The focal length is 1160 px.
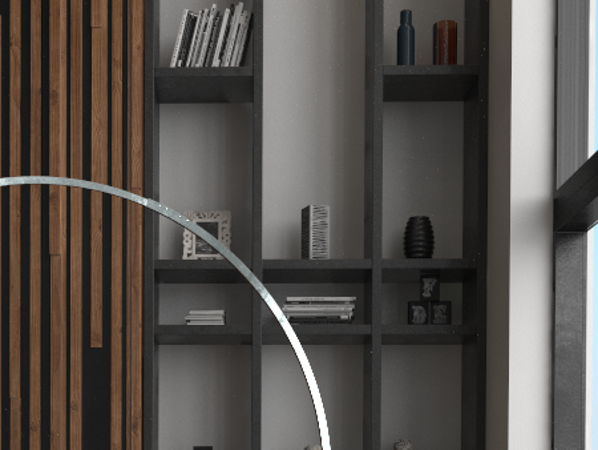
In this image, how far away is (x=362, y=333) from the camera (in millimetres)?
5042

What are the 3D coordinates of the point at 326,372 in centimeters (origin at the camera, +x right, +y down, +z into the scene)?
(13, 65, 533)

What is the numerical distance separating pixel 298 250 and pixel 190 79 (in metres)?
0.88

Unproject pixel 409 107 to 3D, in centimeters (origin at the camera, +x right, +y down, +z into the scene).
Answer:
(49, -51, 563)

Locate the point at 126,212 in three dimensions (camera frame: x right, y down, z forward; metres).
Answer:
(-0.72, -0.05, 4.96)

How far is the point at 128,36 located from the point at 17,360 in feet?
4.63

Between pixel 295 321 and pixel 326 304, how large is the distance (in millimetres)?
153

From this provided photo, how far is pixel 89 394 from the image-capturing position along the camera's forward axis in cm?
478

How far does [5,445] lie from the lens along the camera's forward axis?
472 centimetres

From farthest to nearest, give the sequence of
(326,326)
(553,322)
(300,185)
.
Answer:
(300,185), (326,326), (553,322)

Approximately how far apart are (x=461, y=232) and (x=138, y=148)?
1.53 meters

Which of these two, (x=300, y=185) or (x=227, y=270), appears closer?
(x=227, y=270)

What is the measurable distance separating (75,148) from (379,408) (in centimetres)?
167

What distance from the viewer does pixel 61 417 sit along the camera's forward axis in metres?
4.74

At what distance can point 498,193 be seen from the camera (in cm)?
498

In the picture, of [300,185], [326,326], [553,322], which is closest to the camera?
[553,322]

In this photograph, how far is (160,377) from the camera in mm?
5291

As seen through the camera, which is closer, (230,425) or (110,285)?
(110,285)

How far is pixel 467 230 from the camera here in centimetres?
540

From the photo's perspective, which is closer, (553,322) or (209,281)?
(553,322)

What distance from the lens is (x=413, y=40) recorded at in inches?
216

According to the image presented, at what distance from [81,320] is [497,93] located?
1.94 m

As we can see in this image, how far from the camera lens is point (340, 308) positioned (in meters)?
5.11
